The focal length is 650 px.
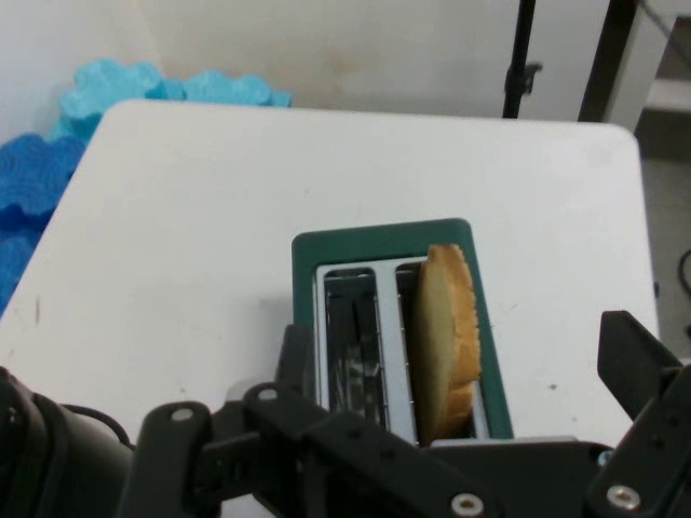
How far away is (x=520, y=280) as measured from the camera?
0.601m

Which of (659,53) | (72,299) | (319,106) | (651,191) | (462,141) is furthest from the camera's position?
(651,191)

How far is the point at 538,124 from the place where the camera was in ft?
2.309

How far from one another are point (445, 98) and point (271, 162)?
0.512 meters

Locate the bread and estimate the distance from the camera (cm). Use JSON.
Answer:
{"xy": [445, 340], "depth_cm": 36.7}

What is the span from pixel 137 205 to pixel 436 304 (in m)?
0.416

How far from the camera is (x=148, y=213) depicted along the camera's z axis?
68.3 centimetres

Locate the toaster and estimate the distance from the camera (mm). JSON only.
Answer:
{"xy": [383, 325], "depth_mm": 409}

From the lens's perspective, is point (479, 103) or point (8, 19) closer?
point (8, 19)

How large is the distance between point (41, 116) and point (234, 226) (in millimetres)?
367

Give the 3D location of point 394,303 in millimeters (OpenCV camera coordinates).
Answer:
(31, 29, 417)

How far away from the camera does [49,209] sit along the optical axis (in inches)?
28.75

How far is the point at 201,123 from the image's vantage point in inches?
29.60

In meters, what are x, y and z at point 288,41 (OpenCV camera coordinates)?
(-0.093, -0.351, 1.062)

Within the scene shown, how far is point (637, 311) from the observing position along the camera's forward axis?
57.3 centimetres

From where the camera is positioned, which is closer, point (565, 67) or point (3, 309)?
point (3, 309)

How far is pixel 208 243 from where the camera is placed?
25.77 inches

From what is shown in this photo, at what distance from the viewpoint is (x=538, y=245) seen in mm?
620

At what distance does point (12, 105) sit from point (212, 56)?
0.385 meters
